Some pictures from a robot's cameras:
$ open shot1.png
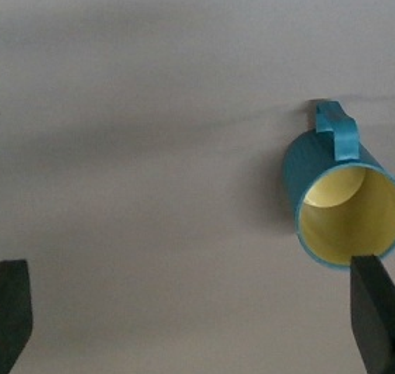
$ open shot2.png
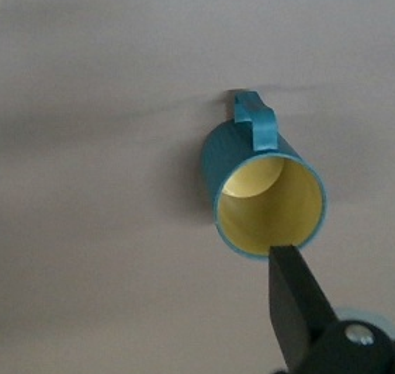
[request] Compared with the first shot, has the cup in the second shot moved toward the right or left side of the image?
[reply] Left
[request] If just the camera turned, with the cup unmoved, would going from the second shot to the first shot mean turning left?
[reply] Yes
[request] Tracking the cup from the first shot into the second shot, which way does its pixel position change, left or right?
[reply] Left
